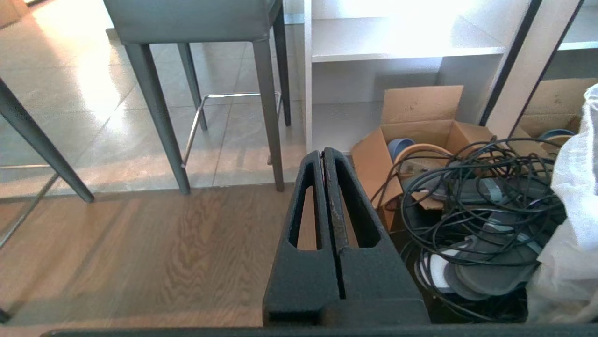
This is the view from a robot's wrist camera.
**Compute the depth of the box at (411, 127) in camera coordinates. (in cm)**
Approx. 96.5 centimeters

**Along the viewing direction, how far away is the surface at (315, 70) (cm)?**
Approx. 117.0 centimeters

**Which is nearest the camera out of the surface at (321, 100) and the surface at (472, 24)?**
The surface at (472, 24)

**is the camera less than 100 centimeters away from the surface at (398, 183)
True or false?**
True

**From where this photo was taken, how far away is the surface at (157, 102) (cm)?**
Approx. 84.8 centimeters

**hey which is further back, the surface at (96, 142) or the surface at (63, 173)**
The surface at (96, 142)

**What's the straight distance from the surface at (472, 24) over to the box at (411, 127) (cm)?**
Approx. 37.6 centimeters

